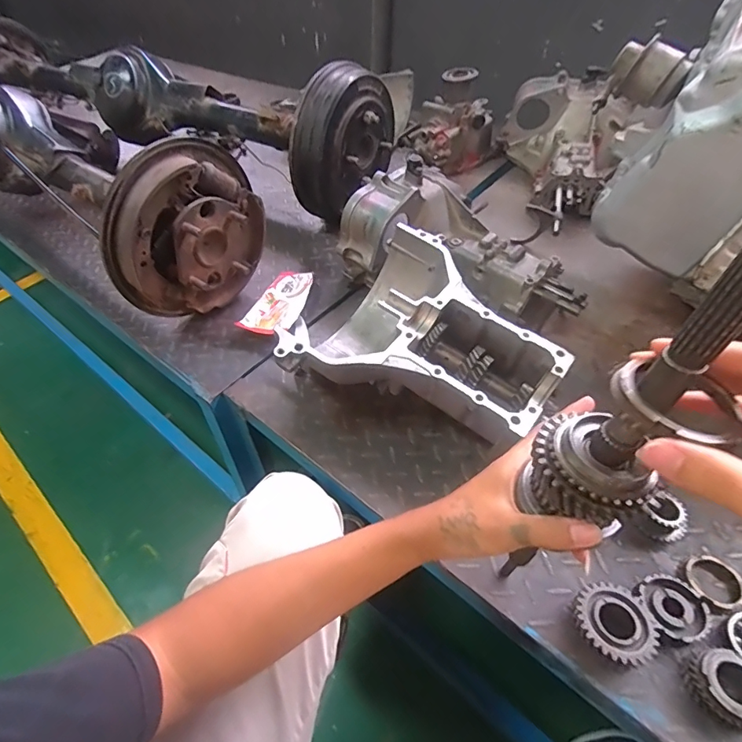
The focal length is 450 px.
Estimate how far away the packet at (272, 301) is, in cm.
76.2
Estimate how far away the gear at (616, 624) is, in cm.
41.6
